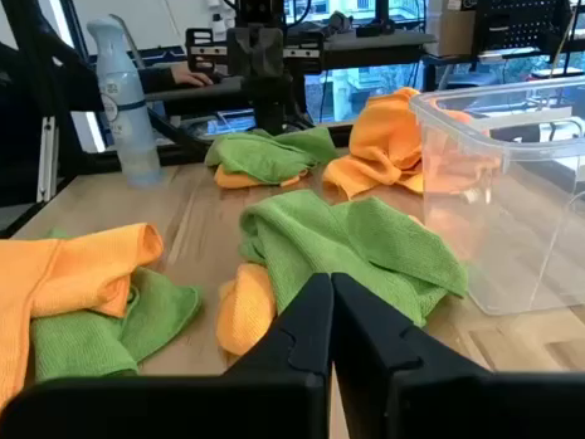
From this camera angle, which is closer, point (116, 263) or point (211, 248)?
point (116, 263)

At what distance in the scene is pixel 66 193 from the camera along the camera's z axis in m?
0.673

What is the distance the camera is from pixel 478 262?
316 millimetres

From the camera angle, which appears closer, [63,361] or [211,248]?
[63,361]

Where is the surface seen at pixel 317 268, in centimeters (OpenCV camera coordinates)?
(2.0, 3.8, 31.8)

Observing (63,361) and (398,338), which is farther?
(63,361)

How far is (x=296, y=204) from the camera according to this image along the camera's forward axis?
376mm

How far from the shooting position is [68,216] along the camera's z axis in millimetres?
583

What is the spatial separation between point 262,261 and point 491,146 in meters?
0.199

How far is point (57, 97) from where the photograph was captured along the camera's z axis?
681 mm

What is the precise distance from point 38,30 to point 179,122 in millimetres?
558

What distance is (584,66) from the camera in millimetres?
2661

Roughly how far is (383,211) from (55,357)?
278mm

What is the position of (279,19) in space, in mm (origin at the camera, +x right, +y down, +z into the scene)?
(-17, -278, 565)

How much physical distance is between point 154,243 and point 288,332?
393 mm

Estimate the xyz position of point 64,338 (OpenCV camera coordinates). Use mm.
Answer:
(-168, 88, 301)

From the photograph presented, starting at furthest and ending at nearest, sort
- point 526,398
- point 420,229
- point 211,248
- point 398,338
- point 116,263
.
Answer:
point 211,248 > point 116,263 > point 420,229 > point 398,338 > point 526,398

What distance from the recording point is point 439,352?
65mm

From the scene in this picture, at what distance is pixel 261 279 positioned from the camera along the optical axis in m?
0.328

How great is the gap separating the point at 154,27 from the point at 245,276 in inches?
130.73

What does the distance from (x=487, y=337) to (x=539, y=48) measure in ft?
8.389

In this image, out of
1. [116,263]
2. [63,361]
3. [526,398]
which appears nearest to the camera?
[526,398]

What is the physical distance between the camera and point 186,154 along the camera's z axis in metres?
0.752
